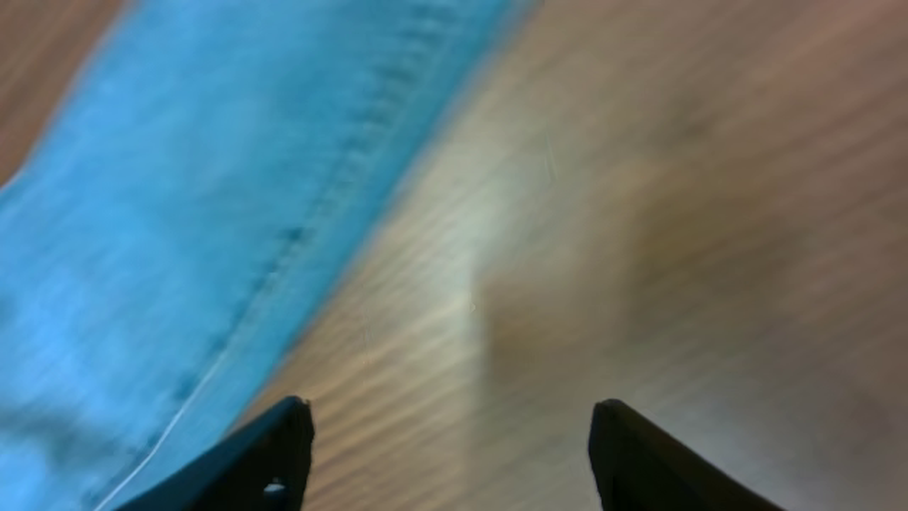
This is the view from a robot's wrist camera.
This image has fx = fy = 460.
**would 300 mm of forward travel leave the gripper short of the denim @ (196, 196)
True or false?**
false

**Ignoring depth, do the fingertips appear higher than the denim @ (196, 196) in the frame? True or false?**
false

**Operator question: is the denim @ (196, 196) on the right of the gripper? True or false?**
false

